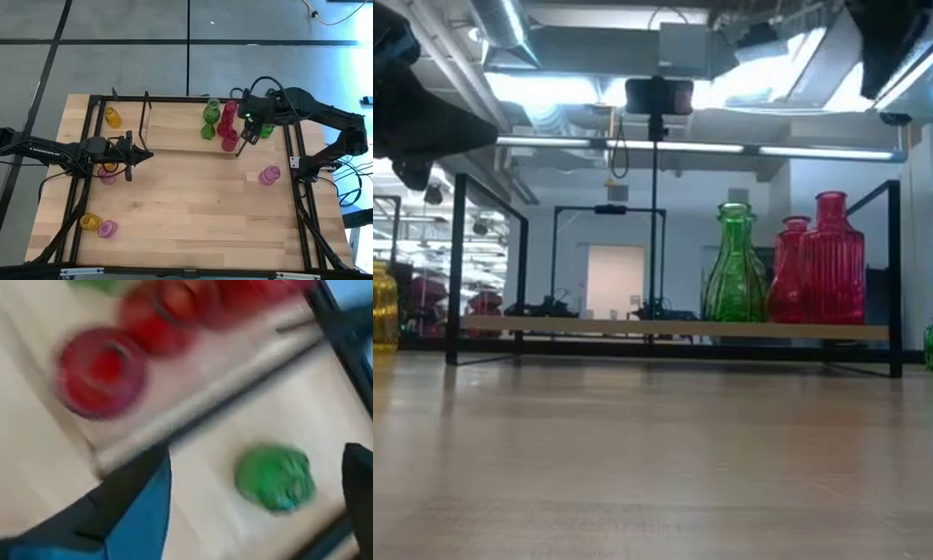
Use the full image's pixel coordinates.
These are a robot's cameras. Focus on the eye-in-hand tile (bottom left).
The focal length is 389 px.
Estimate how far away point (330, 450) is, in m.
0.445
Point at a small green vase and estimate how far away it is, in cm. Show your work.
Location: (273, 478)
Edges: (234, 478), (312, 478)
Span in the image = 312 - 234 = 78 px
Real span: about 8.0 cm
Depth = focal length * real span / span in the image = 389 * 8.0 / 78 = 39.9 cm
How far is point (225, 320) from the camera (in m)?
0.305
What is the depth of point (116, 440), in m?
0.365
